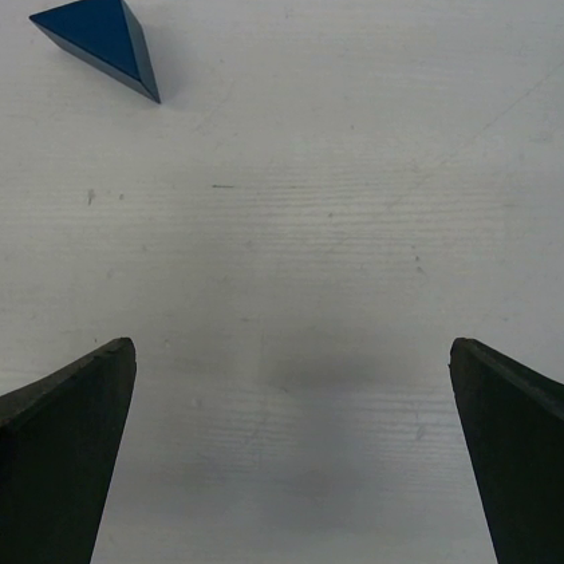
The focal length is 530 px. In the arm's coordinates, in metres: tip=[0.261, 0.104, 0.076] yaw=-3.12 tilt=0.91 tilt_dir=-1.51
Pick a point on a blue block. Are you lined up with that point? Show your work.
Blue block: pixel (97, 28)
Spot straight below the gripper: (309, 324)
Error right in the picture ≈ -0.087 m
Error up in the picture ≈ 0.124 m
Picture right, in the arm's axes = (cos(yaw), sin(yaw)) = (cos(-3.12), sin(-3.12)) = (-1.000, -0.022)
Picture up, in the arm's axes = (-sin(yaw), cos(yaw)) = (0.022, -1.000)
Move = error right × picture right + error up × picture up = -0.087 × (-1.000, -0.022) + 0.124 × (0.022, -1.000) = (0.090, -0.122) m
New position = tip + move = (0.261, 0.104) + (0.090, -0.122) = (0.351, -0.018) m
Distance to move = √(0.090² + (-0.122)²) = 0.152 m
Lined up (within 0.02 m)? 0.152 ≥ 0.02, so no
